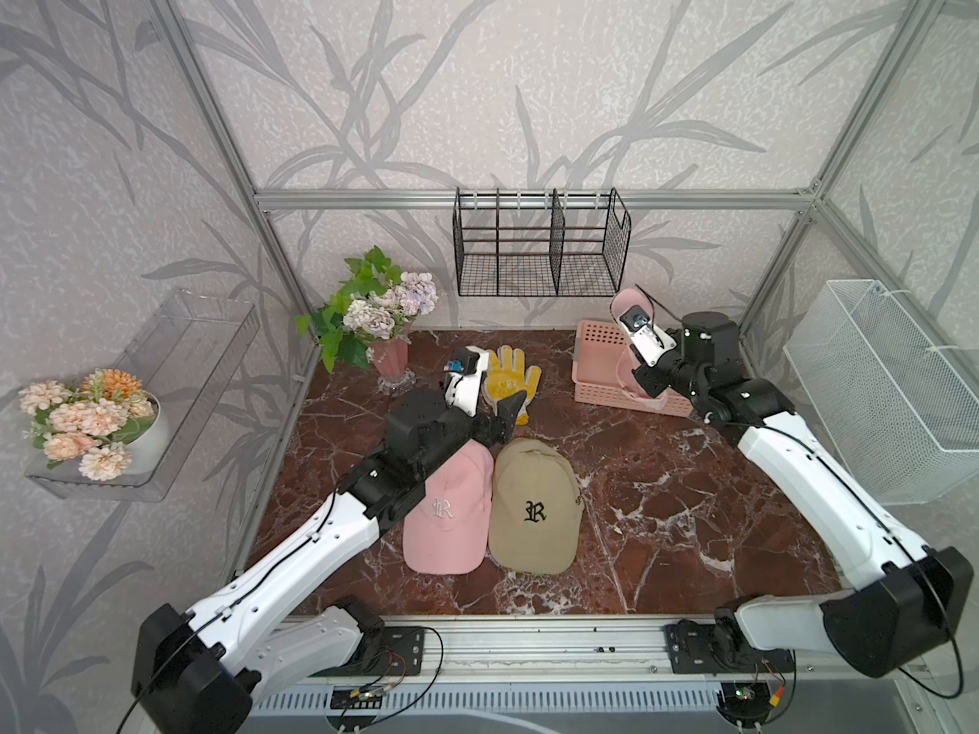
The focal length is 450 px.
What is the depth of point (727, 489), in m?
0.944
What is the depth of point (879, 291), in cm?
78.1
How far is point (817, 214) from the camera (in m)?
0.961
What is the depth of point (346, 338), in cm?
87.0
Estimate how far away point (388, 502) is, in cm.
51.5
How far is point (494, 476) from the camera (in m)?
0.919
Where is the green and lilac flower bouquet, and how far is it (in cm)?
(377, 301), 86.6 cm
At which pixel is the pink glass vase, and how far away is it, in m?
(396, 378), 1.071 m
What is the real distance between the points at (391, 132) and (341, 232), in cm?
27.1
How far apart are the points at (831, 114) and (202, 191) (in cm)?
118.9
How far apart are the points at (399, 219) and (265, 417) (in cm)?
55.2
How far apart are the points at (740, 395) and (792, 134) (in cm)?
65.9
